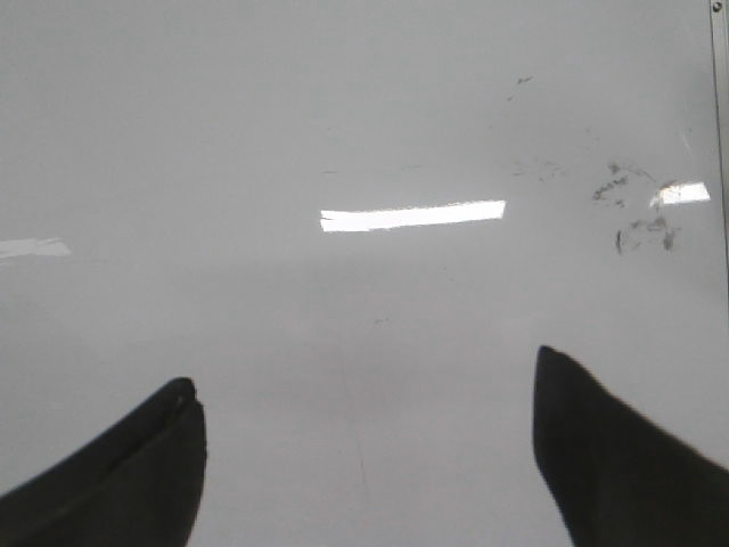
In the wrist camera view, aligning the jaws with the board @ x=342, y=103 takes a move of 1.7 cm to the left and 3.9 cm up.
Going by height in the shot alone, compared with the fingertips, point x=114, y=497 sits lower.
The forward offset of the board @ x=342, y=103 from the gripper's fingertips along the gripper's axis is 27.6 cm.
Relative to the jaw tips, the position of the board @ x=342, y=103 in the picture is higher.
